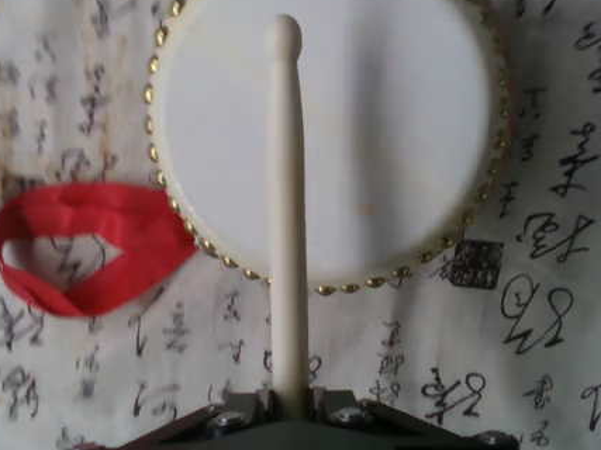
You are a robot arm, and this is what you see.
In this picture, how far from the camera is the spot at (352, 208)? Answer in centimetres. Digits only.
28.2

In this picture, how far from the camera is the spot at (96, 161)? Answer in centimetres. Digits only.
41.4

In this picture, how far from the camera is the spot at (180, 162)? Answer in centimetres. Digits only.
28.7

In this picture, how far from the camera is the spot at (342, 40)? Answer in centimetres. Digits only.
26.5

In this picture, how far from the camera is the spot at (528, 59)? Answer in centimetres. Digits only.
36.3

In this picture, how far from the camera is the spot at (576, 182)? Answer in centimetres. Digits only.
37.7

